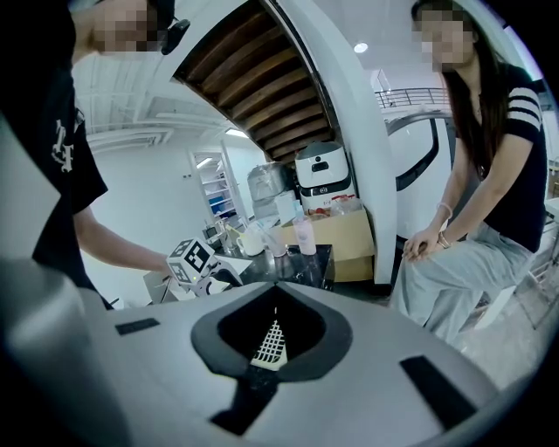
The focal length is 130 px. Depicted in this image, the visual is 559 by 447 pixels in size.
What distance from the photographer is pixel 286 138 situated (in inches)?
81.65

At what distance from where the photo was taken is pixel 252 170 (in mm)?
1713

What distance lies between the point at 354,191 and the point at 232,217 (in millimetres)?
4882

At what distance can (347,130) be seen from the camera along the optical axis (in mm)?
1076

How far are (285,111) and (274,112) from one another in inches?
5.97

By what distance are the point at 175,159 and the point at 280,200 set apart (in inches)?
96.45

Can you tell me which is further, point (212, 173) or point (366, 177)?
point (212, 173)

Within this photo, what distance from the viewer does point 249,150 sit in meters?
4.001

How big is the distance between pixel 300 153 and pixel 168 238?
8.130 feet

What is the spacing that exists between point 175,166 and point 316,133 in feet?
8.891

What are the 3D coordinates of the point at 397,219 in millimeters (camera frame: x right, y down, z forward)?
(845, 0, 751)

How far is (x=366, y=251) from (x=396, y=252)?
1.266 ft

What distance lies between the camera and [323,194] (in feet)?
4.143

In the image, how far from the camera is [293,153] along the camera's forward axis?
244.8cm

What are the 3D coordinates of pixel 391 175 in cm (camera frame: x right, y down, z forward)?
(49.7, -19.7, 46.1)

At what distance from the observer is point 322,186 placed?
4.123 feet

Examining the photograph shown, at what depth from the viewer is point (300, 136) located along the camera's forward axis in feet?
6.763

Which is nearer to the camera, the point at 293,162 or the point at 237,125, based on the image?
the point at 237,125

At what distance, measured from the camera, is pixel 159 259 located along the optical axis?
0.242m

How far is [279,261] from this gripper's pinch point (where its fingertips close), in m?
0.376

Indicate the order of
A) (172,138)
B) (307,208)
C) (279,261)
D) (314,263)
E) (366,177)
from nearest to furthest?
(314,263), (279,261), (366,177), (307,208), (172,138)

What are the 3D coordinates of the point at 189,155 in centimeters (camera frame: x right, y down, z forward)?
(-191.1, -135.9, 233.0)

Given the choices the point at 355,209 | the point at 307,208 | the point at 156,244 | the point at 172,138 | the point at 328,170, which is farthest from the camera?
the point at 172,138

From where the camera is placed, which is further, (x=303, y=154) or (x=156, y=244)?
(x=156, y=244)

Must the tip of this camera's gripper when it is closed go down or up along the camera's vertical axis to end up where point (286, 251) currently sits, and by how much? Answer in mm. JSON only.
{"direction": "down", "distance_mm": 74}

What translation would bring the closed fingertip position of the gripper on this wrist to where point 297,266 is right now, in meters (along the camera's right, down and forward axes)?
(0.066, 0.099, 0.302)

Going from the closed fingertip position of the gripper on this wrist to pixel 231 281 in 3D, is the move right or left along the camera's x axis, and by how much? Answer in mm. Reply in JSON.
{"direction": "left", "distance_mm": 132}
